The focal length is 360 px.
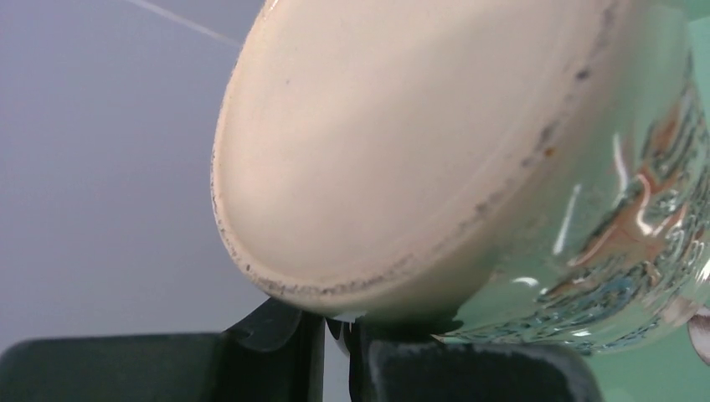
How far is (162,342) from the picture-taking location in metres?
0.033

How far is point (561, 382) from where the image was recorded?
0.103 feet

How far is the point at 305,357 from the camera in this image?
83 millimetres

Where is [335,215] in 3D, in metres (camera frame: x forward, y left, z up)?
(0.092, 0.007, -0.003)

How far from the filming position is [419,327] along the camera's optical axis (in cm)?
7.8

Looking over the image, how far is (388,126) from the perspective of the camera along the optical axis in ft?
0.297

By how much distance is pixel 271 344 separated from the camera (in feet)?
0.209

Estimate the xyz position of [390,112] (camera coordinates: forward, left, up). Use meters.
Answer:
(0.091, -0.008, 0.023)

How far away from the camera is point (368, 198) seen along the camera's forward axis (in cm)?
8.9

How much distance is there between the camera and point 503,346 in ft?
0.111

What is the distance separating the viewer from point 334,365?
0.682 feet

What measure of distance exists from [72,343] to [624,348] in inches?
6.73

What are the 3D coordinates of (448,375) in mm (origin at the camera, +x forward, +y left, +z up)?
(32, -8, -15)

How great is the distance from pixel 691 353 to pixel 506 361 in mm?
143
